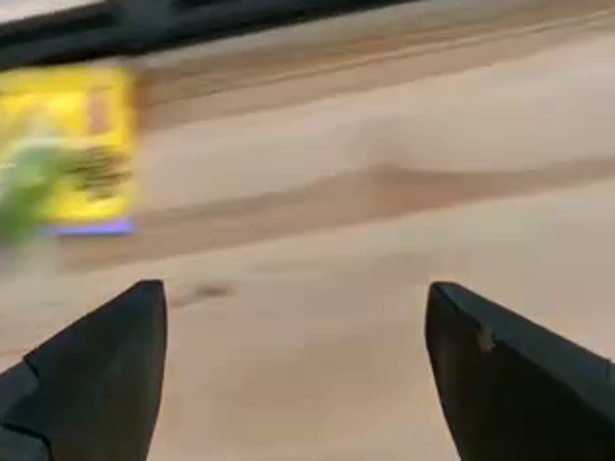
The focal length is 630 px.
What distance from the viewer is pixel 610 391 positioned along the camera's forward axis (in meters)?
0.072

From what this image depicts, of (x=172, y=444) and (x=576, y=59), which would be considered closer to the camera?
(x=172, y=444)

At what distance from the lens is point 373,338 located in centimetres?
26.2

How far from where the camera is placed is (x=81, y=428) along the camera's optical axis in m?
0.064

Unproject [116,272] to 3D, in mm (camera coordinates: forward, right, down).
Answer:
(266, -83, 18)

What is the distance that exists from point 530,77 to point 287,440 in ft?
0.604

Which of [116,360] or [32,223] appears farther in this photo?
[32,223]

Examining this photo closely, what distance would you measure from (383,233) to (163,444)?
0.125m

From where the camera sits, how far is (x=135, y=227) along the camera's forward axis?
0.884 ft

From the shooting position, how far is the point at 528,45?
0.929ft

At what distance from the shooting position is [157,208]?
271mm

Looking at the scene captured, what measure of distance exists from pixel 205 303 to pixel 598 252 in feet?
0.530

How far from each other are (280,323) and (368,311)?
36 mm

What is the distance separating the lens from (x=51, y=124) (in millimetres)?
267

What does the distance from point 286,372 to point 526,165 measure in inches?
5.21

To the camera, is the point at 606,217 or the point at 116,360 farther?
the point at 606,217

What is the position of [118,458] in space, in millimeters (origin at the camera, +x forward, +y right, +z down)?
(78, -24, 28)

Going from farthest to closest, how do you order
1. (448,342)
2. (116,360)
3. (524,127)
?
(524,127)
(448,342)
(116,360)

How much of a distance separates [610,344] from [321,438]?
0.120m

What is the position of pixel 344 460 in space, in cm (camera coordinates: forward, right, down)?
(25.5, 1.4, 9.0)

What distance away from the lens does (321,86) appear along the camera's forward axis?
280 mm

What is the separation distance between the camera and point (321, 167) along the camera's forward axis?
0.274 m

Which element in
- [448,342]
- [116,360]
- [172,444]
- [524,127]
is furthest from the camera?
[524,127]
